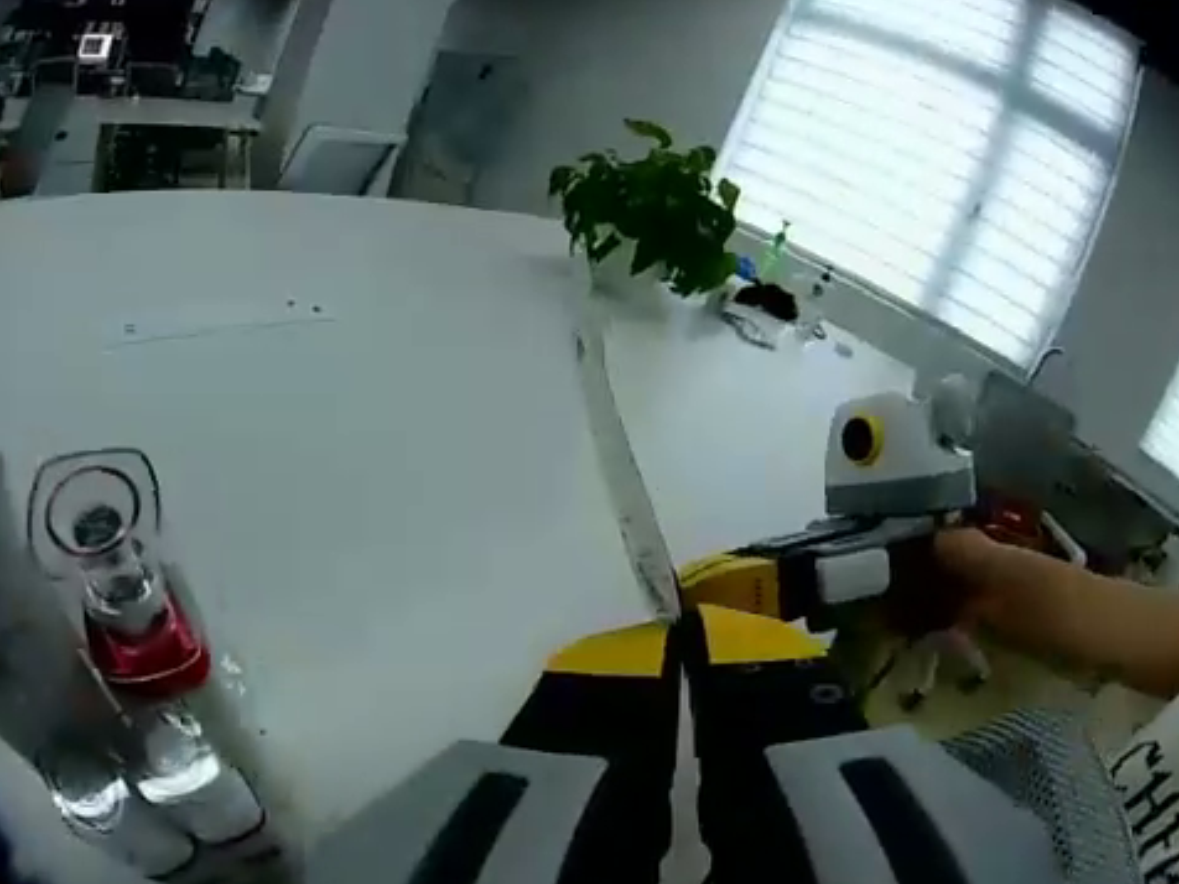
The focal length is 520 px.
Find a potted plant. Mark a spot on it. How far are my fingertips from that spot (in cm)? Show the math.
Where the fingertips would meet: at (657, 571), depth ≈ 12.4 cm
Potted plant: at (652, 216), depth ≈ 87.1 cm
Ahead = object depth - fingertip depth = 87.1 - 12.4 = 74.7 cm
Right of the fingertips ≈ -2.4 cm
Down from the fingertips ≈ -31.3 cm
Straight-line distance = √(ahead² + right² + down²) = √(74.7² + (-2.4)² + (-31.3)²) = 81.0 cm
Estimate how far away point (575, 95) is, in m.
2.62
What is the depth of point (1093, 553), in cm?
135.9
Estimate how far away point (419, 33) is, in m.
2.17
